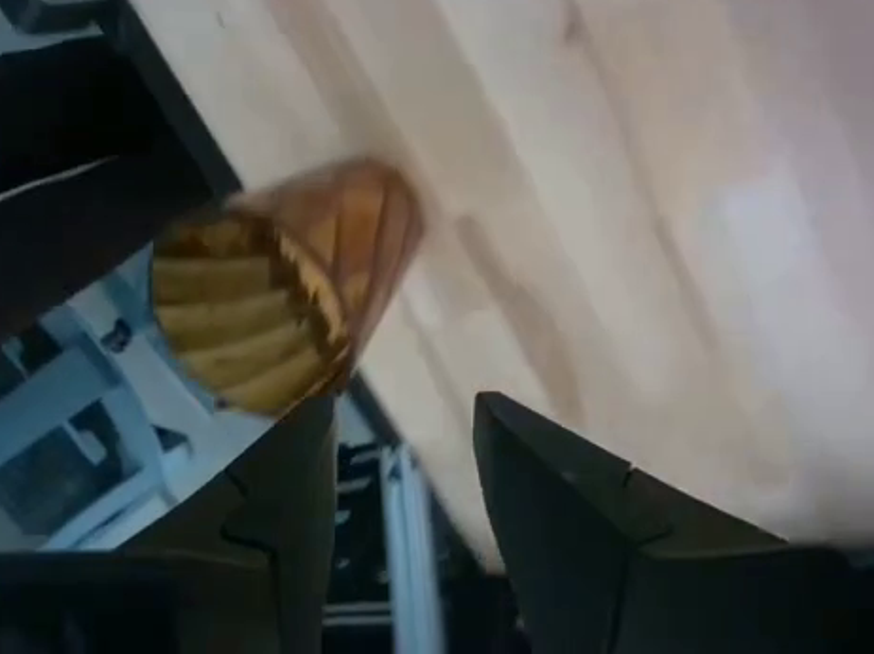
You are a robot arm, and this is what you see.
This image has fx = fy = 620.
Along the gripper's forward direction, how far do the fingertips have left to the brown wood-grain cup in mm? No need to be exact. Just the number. 155
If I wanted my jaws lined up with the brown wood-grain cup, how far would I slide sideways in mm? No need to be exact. left: 46
